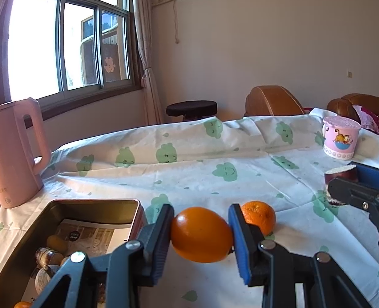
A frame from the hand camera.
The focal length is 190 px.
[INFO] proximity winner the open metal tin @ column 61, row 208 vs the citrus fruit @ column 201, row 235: the citrus fruit
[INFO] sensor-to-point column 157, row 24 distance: 215.9 centimetres
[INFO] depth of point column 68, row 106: 117.0 centimetres
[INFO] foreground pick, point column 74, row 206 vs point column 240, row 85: point column 74, row 206
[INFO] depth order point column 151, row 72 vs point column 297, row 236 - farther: point column 151, row 72
